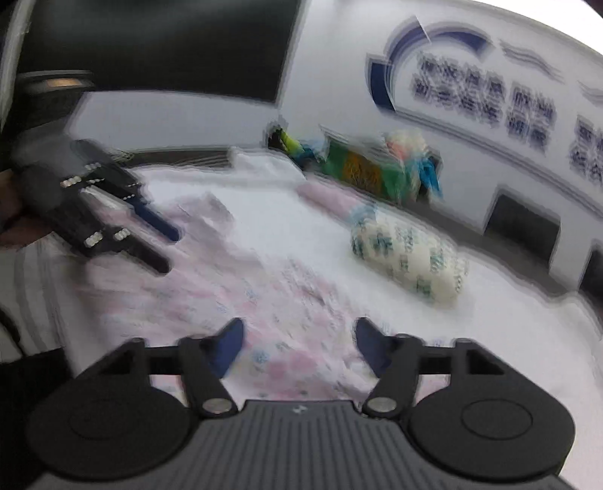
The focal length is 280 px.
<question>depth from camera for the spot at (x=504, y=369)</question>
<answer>Estimated at 6 cm.</answer>
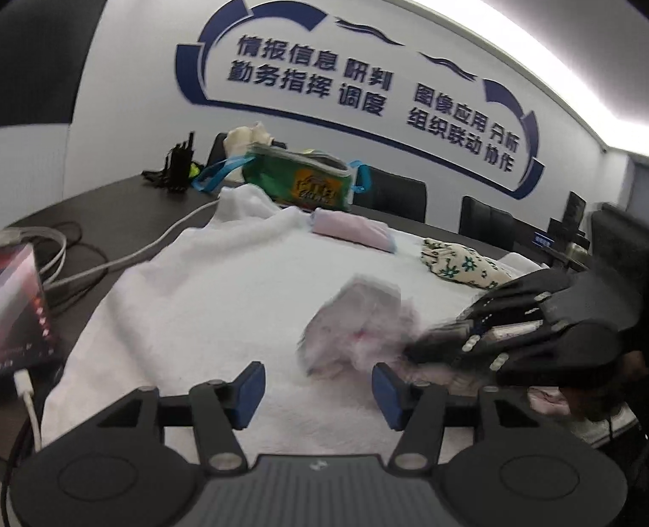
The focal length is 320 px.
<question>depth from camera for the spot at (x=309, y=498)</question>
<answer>Estimated at 4 cm.</answer>
